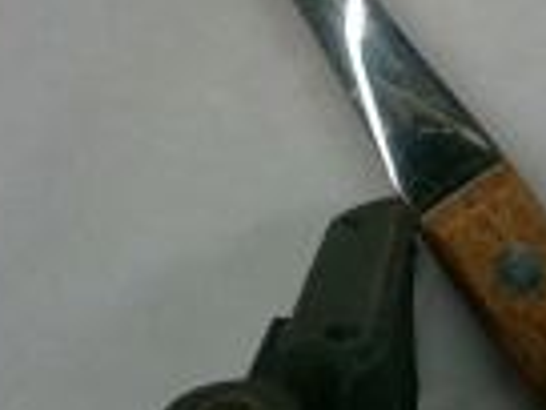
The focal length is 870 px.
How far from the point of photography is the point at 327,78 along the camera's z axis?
0.363 ft

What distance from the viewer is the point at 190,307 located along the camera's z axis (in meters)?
0.114

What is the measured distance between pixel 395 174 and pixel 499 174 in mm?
13

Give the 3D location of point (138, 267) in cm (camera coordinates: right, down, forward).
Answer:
(-1.6, 0.8, 11.5)

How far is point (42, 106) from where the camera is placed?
0.387ft

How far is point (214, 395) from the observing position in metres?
0.071

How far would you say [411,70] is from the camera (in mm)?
105

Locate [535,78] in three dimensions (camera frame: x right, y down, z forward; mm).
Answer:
(33, -16, 105)

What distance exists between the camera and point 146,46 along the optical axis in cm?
11.5

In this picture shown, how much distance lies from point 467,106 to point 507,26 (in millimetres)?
11

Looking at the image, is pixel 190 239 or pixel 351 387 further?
pixel 190 239

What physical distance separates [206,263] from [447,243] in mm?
32

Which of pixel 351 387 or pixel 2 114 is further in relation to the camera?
pixel 2 114

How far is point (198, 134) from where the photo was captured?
0.374 feet

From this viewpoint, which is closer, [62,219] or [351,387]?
[351,387]

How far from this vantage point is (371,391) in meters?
0.067

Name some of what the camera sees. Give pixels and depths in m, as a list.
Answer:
- fork [423,130]: 0.104 m

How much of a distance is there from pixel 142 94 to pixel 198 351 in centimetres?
3.3
